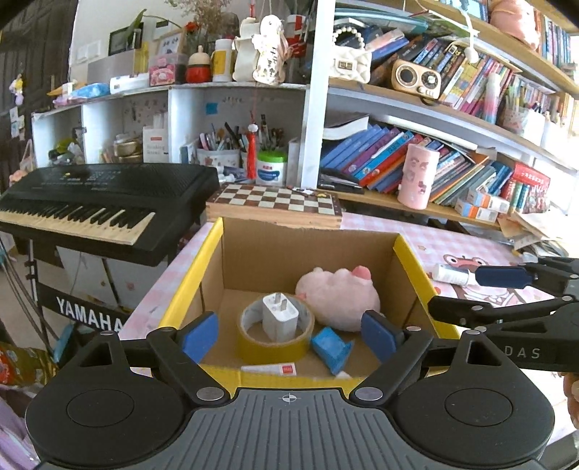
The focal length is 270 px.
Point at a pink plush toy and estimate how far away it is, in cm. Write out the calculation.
Position in the image: (338, 297)
Opposite edges: (303, 300), (378, 298)
Size in pixels = √((378 − 303)² + (300 − 298)²) = 75 px
True size ≈ 8.9 cm
Distance = focal length × true size / size in pixels = 270 × 8.9 / 75 = 32.0 cm
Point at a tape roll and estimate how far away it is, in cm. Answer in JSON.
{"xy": [254, 351], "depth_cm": 26.0}
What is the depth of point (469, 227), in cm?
78.8
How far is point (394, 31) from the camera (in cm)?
47.2
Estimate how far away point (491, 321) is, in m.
0.112
